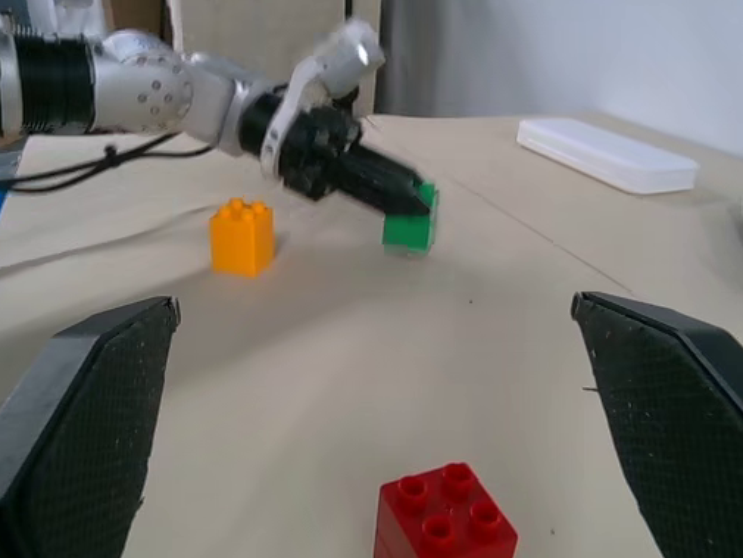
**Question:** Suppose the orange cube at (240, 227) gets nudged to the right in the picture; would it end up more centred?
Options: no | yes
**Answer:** yes

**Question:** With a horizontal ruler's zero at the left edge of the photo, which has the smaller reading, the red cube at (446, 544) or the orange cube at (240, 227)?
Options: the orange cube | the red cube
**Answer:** the orange cube

